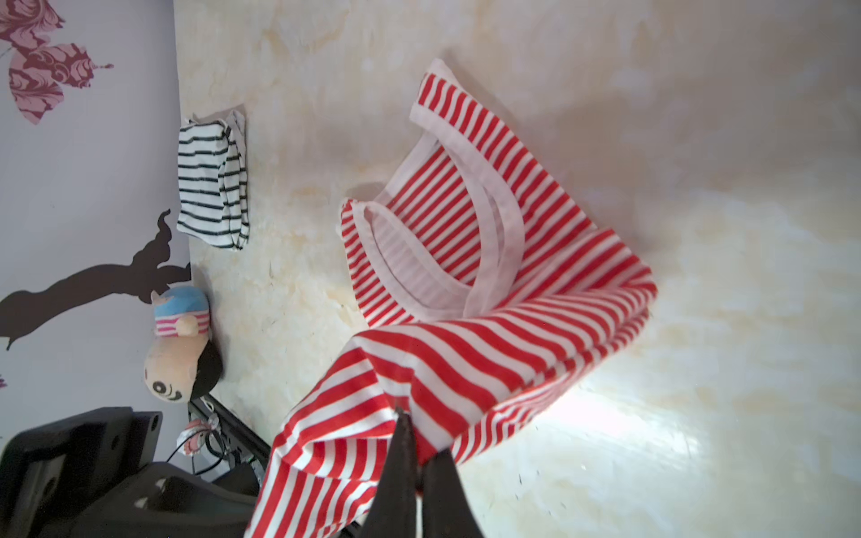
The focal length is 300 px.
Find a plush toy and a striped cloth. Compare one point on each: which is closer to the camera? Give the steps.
Plush toy: at (184, 368), depth ~ 45.7 cm
Striped cloth: at (500, 294), depth ~ 20.2 cm
Comparison: 20.2 < 45.7
Closer: striped cloth
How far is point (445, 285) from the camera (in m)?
0.234
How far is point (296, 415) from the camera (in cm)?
13.1
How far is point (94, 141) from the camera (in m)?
0.499
